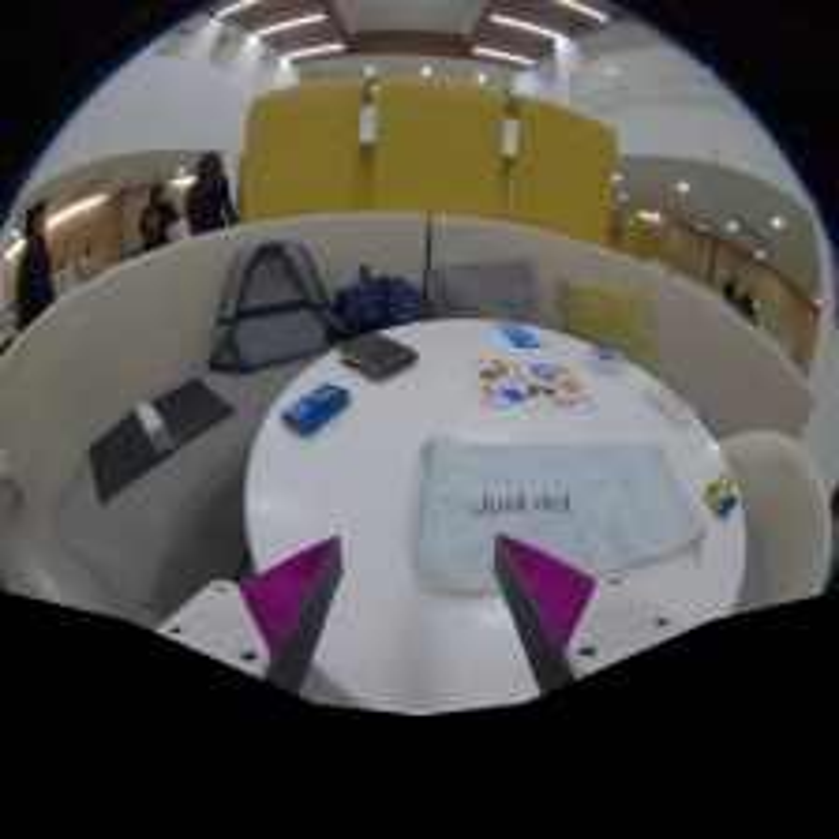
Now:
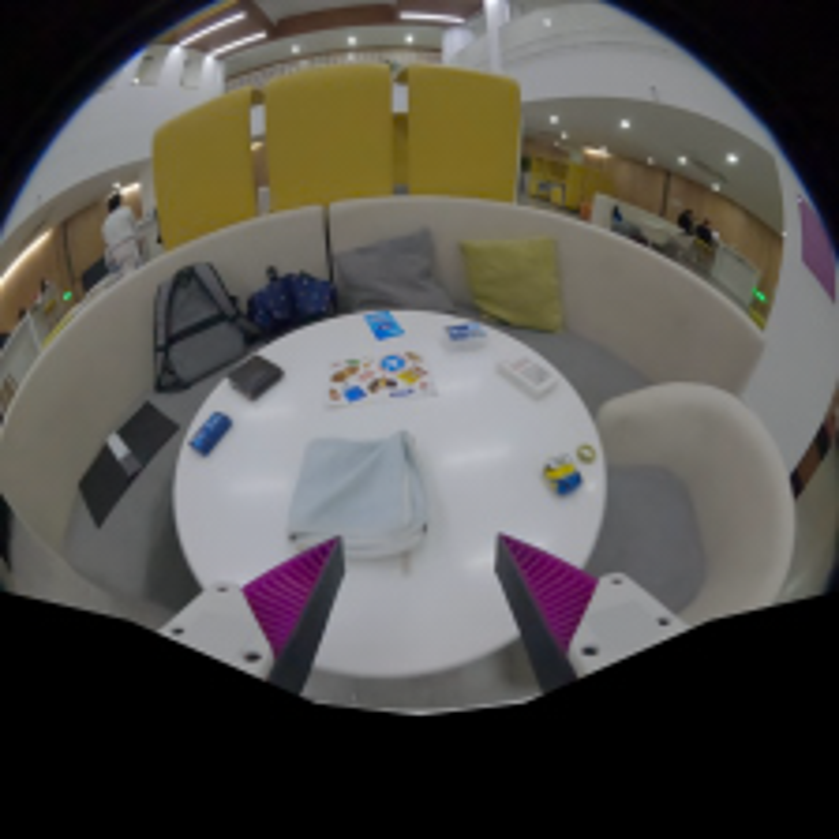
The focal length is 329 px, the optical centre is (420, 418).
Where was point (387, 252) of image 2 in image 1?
[491, 275]
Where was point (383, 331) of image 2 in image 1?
[521, 341]
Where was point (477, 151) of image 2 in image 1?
[577, 193]
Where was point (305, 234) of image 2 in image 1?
[405, 240]
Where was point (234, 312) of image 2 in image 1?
[320, 301]
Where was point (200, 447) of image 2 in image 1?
[300, 422]
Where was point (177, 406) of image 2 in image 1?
[235, 389]
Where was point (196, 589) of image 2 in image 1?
hidden
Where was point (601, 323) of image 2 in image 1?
[683, 378]
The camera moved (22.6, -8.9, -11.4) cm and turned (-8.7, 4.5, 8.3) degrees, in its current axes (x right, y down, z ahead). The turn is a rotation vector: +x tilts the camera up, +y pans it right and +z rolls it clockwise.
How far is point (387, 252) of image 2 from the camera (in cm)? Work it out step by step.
Same point in image 1: (491, 275)
Lens distortion: too large to triangulate
Depth by eye ≈ 121.1 cm
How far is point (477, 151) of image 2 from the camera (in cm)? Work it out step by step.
Same point in image 1: (577, 193)
Lens distortion: too large to triangulate
Depth by eye ≈ 114.5 cm
